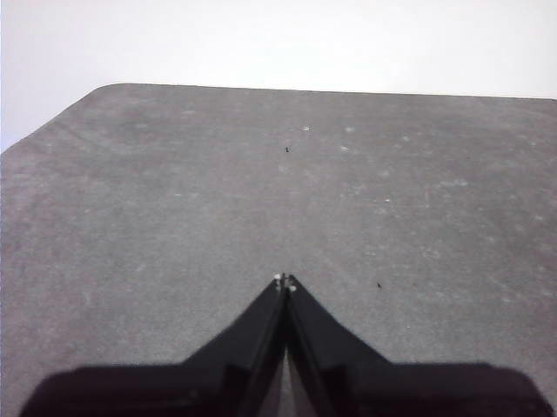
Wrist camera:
Q: Find the distance between the point at [540, 89] and the camera.
(a) 266 mm
(b) 740 mm
(c) 444 mm
A: (b) 740 mm
Q: I'd like to know which is nearer the camera: the point at [50, 15] or the point at [89, 147].
(a) the point at [50, 15]
(b) the point at [89, 147]
A: (b) the point at [89, 147]
Q: Which lies at a shorter distance from the camera: the point at [42, 367] or the point at [175, 214]?
(a) the point at [42, 367]
(b) the point at [175, 214]
A: (a) the point at [42, 367]
Q: Am I right that the point at [299, 299] is closer to the camera than the point at [3, 346], or not?
(a) Yes
(b) No
A: (a) Yes
Q: How long would a straight line from the point at [175, 214] to the point at [299, 299] be?
(a) 134 mm
(b) 289 mm
(c) 62 mm
(d) 29 mm
A: (b) 289 mm
Q: I want to know how far the point at [50, 15] is from the point at [540, 89].
(a) 1300 mm
(b) 879 mm
A: (b) 879 mm
